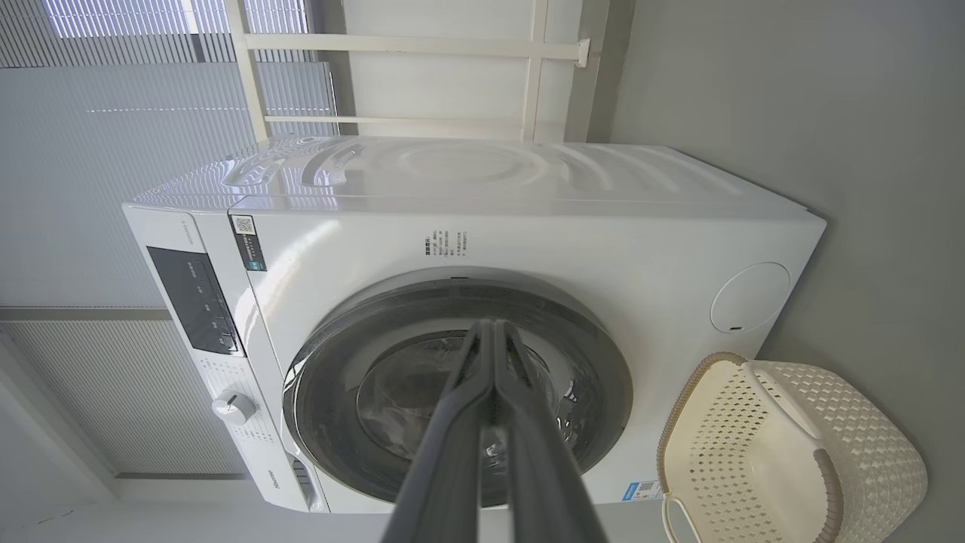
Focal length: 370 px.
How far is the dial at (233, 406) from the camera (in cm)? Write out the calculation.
Actual size ~ 5.4 cm
Edge pixels: (220, 393), (247, 421)
Apparent size = sqrt((247 - 220)**2 + (421 - 393)**2) = 39 px
Distance from the camera = focal length * actual size / apparent size = 370 * 5.4 / 39 = 51.2 cm
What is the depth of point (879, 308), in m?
0.366
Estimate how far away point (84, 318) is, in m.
1.305
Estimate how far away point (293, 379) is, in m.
0.437
